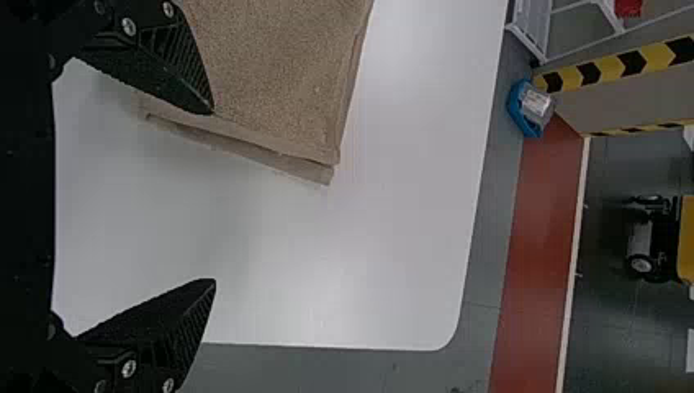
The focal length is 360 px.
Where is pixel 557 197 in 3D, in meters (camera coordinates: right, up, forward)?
(1.381, -0.016, 2.381)

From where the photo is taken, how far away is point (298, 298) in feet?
0.999

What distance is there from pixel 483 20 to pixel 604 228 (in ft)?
10.229

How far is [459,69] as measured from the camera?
1.421 ft

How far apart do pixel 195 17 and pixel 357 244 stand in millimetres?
229

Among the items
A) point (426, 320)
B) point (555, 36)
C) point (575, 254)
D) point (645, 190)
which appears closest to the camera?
point (426, 320)

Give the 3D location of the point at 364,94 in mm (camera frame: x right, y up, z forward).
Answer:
(12, 98, 347)

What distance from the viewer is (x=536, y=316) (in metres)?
2.188

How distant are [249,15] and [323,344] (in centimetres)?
28.3

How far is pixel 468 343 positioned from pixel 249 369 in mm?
1146

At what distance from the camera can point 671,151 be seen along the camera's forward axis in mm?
4153

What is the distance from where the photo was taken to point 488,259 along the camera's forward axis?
1.891 m

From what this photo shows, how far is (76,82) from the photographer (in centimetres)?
21.4

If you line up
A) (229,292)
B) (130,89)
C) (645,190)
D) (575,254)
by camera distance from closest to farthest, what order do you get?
(130,89)
(229,292)
(575,254)
(645,190)

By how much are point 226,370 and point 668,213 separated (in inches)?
151.95

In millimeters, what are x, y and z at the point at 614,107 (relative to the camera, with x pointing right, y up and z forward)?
(1594, 533, 2139)

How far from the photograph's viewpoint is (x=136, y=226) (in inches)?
9.18

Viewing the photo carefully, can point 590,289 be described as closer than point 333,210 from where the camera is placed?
No

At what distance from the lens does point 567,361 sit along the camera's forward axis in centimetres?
243.6

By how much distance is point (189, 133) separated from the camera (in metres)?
0.252

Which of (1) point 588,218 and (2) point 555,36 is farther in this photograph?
(1) point 588,218

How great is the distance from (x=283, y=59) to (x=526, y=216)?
2.161m

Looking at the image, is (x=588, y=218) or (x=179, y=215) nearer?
(x=179, y=215)
